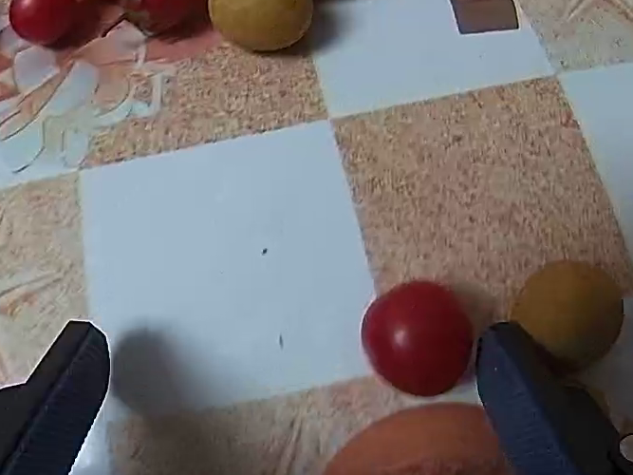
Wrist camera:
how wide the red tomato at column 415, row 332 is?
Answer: Around 2.1 cm across.
